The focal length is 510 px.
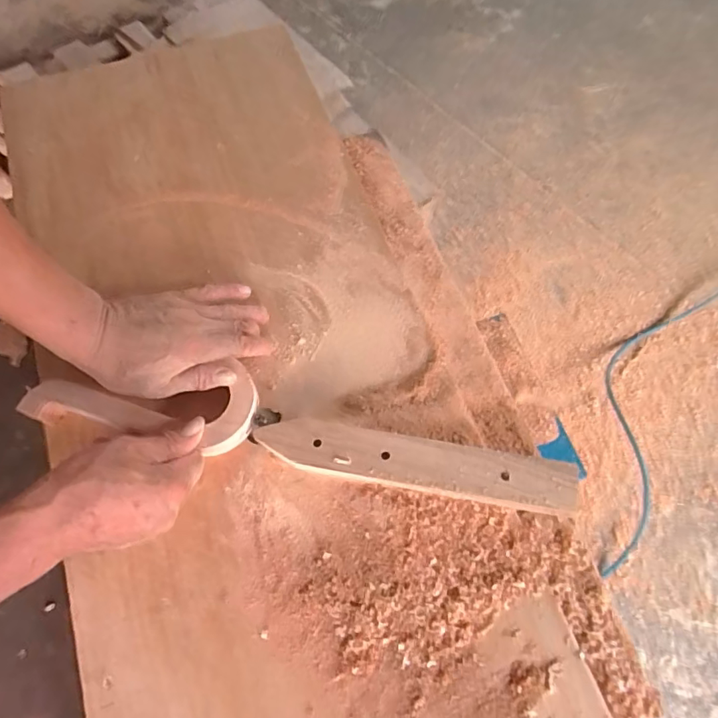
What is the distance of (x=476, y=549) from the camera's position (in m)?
0.426

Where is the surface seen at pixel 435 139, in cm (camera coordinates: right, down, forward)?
(23.9, -68.7, 159.0)

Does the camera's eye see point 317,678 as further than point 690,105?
No

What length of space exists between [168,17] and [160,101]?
1268mm

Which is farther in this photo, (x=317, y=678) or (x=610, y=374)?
(x=610, y=374)

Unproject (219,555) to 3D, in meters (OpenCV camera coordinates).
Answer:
(-0.116, 0.164, 0.424)

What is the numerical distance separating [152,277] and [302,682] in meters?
0.394

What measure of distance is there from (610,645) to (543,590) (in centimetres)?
6.5

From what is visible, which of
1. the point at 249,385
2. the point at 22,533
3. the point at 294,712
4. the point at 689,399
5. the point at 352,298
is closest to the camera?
the point at 22,533

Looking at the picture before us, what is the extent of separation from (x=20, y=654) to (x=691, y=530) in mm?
1297

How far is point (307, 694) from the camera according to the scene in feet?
1.266

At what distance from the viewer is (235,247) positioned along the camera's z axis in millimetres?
542

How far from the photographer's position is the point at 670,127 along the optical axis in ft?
5.346

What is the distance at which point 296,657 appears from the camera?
39.6cm

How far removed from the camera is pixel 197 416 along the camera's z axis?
0.442 meters

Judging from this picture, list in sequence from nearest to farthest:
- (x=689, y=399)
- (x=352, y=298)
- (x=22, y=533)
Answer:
(x=22, y=533)
(x=352, y=298)
(x=689, y=399)

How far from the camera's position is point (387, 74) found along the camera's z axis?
171.7 cm

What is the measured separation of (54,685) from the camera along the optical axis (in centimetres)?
40.3

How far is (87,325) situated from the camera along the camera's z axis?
0.401 m

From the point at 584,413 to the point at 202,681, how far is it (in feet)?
3.745

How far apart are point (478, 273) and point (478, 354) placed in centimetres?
98.9

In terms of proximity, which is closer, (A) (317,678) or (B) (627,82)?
(A) (317,678)

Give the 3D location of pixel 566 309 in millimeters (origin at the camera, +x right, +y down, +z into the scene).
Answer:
(567, -135, 1393)
